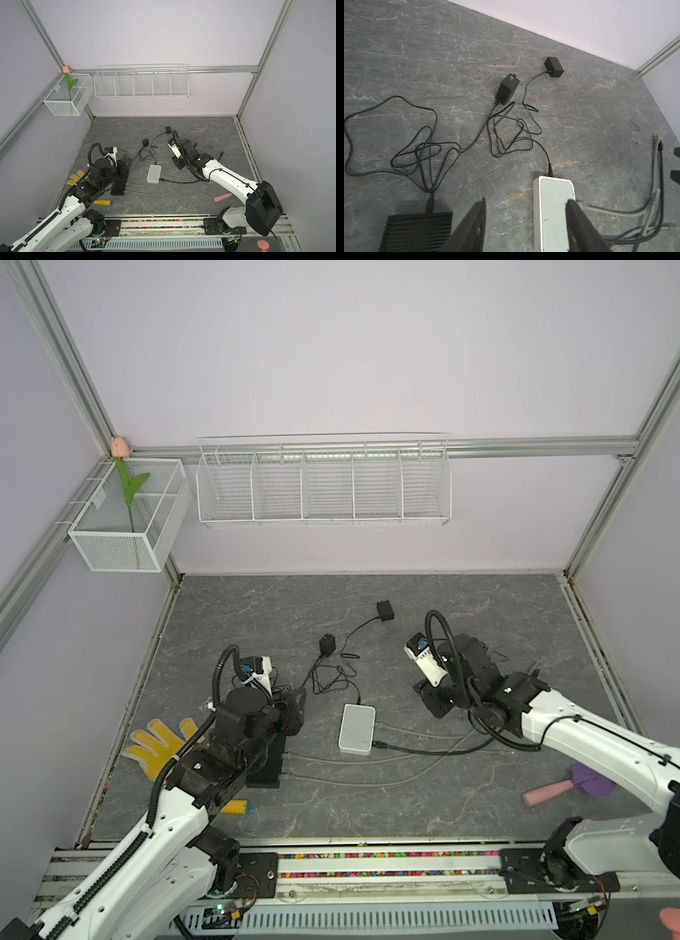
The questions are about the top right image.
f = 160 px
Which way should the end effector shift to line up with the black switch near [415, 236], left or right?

left

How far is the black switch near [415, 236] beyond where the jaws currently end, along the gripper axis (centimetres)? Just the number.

4.1

